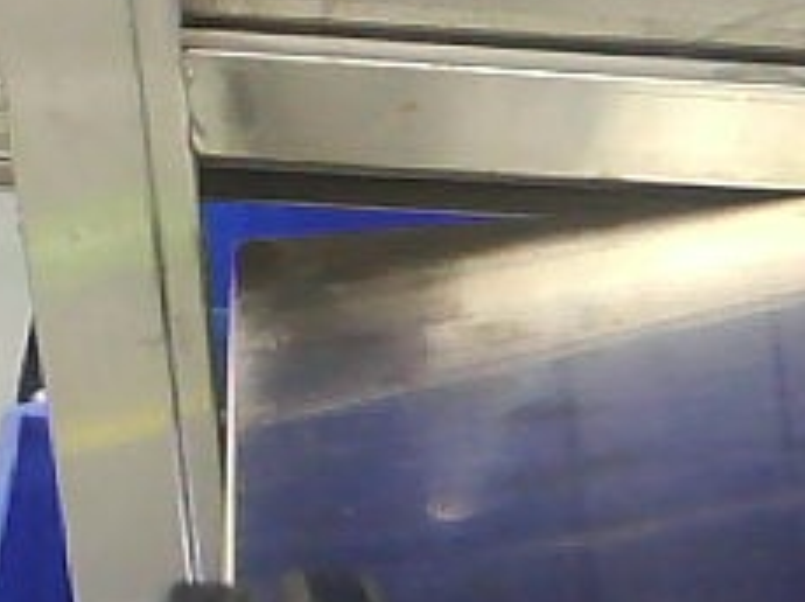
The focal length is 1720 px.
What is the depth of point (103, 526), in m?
0.647
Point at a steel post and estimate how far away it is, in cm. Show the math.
Position in the image: (75, 22)
Endpoints: (0, 74), (181, 52)
Span in pixels = sqrt((181 - 0)^2 + (74 - 52)^2) = 182 px
True span ≈ 6.2 cm
Depth = focal length * true span / span in pixels = 1720 * 6.2 / 182 = 58.6 cm
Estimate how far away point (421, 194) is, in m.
0.634
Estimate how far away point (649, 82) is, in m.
0.601
